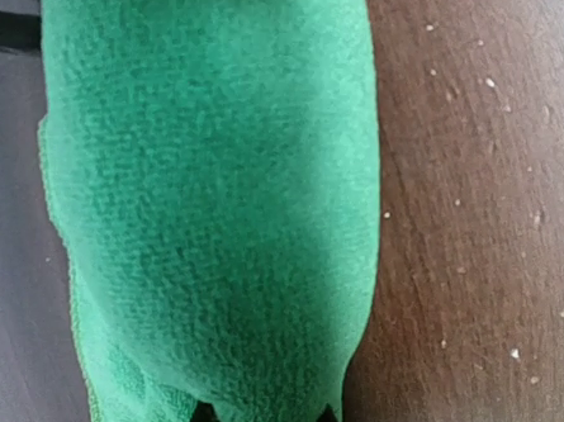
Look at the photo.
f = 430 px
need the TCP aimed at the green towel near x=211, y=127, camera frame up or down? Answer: up
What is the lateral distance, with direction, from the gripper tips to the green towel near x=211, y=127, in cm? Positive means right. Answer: -0.9
